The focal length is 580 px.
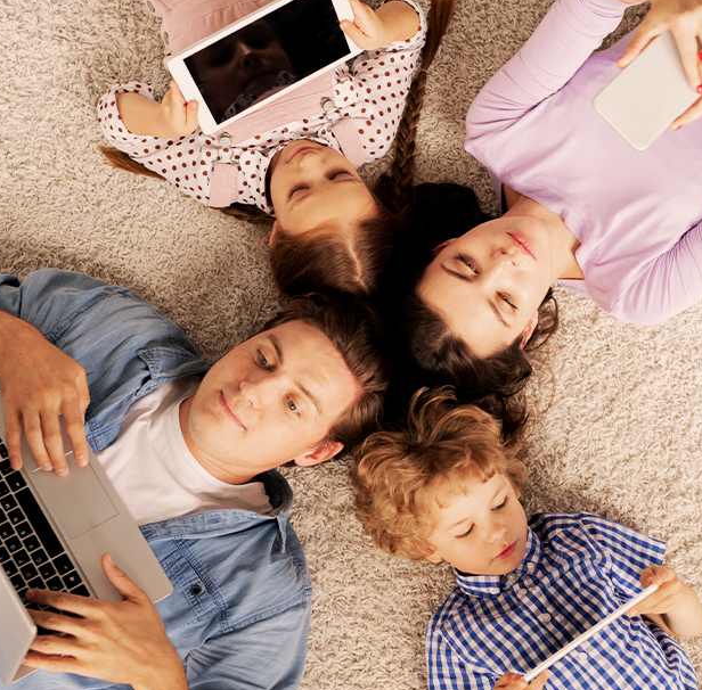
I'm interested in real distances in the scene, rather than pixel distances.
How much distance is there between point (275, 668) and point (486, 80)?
1285mm

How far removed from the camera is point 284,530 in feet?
3.68

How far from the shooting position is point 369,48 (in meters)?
1.10

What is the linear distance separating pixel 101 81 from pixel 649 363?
134 cm

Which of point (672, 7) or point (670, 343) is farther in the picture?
point (670, 343)

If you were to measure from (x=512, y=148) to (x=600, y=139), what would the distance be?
16cm

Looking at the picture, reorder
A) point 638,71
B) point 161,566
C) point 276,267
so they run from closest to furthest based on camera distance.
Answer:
point 638,71, point 161,566, point 276,267

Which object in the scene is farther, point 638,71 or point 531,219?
point 531,219

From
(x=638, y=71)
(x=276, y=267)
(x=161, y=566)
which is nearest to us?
(x=638, y=71)

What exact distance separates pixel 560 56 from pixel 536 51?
45 mm

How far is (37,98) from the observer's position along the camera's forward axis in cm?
125

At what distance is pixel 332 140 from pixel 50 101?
24.1 inches

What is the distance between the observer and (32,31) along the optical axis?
1239 mm

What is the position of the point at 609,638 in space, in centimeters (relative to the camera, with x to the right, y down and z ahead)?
(48, 55, 110)

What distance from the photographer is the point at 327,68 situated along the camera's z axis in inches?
40.8

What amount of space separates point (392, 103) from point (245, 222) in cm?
41

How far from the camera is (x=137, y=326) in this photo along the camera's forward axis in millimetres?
1127

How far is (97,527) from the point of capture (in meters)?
0.91

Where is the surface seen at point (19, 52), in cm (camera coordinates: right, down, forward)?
(-71, -62, 124)

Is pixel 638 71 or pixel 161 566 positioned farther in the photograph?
pixel 161 566

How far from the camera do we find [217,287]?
1.29 m

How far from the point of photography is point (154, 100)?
4.12 ft

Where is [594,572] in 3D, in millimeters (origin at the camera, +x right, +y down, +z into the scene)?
(465, 434, 1120)
